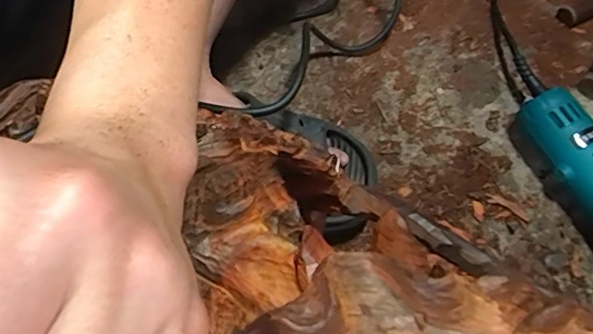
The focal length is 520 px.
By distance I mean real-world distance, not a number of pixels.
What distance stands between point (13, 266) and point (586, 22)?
602mm

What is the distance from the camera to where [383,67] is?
0.524 meters

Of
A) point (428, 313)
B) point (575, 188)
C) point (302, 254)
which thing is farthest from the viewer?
point (575, 188)

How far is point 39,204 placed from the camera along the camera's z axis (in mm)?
95

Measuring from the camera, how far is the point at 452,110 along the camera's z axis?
0.503 meters

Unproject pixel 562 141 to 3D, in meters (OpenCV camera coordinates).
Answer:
(0.225, -0.022, 0.441)

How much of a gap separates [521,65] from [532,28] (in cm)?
8.1

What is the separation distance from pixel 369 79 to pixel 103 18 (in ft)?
1.178

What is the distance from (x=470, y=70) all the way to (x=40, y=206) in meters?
0.490

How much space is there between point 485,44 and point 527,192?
16.4 cm

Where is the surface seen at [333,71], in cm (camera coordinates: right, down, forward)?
(3.7, -9.6, 52.1)

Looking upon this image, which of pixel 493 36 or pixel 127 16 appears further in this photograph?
pixel 493 36

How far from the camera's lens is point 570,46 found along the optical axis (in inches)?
21.02

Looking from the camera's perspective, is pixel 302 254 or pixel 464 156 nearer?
pixel 302 254

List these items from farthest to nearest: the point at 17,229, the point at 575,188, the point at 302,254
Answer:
1. the point at 575,188
2. the point at 302,254
3. the point at 17,229

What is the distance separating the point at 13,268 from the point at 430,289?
0.124 metres

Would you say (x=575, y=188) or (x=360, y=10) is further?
(x=360, y=10)

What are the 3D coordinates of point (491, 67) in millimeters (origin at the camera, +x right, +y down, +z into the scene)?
(196, -100, 522)

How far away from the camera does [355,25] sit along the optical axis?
543 mm

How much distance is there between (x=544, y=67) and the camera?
0.532 m

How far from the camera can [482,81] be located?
0.515 m

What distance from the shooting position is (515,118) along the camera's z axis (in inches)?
19.23

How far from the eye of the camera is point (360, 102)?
50.4 centimetres
